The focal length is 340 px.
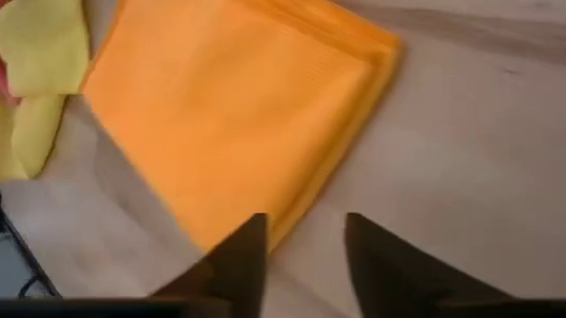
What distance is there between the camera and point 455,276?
6.6 cm

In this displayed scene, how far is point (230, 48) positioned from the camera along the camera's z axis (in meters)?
0.18

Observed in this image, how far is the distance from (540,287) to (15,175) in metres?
0.51

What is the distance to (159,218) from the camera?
0.821 ft

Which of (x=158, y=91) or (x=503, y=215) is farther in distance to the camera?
(x=158, y=91)

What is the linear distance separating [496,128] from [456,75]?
0.03 m

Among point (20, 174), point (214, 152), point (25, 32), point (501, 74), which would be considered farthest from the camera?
point (20, 174)

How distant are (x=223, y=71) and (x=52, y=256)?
0.33 metres

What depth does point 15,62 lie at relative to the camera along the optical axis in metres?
0.31

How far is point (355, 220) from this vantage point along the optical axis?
0.327 ft

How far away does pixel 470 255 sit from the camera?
0.13 metres

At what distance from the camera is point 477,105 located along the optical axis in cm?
12.9

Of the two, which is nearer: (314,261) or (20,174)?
(314,261)

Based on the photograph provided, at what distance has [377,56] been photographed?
0.466 ft

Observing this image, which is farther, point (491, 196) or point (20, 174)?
point (20, 174)

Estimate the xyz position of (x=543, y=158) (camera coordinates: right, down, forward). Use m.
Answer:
(0.090, 0.000, 0.118)

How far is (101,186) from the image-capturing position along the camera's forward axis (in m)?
0.30

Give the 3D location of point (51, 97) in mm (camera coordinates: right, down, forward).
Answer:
(-221, -59, 323)

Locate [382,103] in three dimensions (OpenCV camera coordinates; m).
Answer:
(0.043, -0.024, 0.151)

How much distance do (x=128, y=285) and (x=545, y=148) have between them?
0.29m

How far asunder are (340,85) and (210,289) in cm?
11.1

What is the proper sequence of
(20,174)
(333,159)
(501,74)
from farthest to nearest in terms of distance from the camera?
1. (20,174)
2. (333,159)
3. (501,74)
